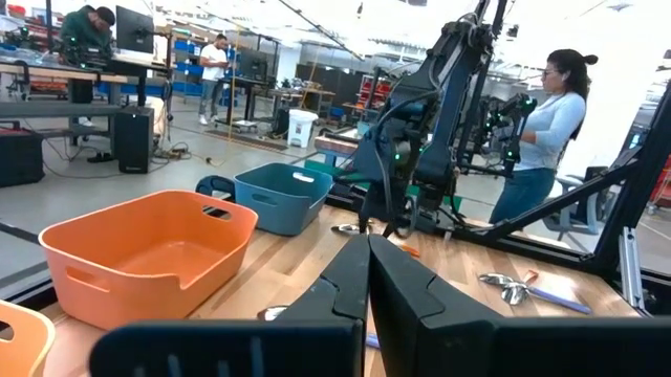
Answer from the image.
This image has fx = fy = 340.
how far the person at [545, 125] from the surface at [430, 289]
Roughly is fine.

I'd say 6 ft.

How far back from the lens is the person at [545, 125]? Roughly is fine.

6 ft from the camera.

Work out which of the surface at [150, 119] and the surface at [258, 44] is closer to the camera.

The surface at [150, 119].

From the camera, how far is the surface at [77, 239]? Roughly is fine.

Looks like 1 ft.

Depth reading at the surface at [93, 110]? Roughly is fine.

10 ft, roughly.

